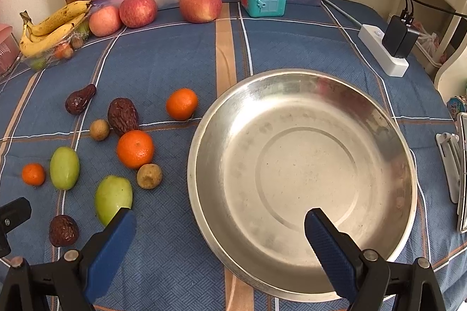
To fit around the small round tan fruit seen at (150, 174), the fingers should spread 1.0 inches.
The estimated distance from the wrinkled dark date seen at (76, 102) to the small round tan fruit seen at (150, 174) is 6.6 inches.
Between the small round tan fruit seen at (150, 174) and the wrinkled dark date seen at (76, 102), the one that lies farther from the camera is the wrinkled dark date.
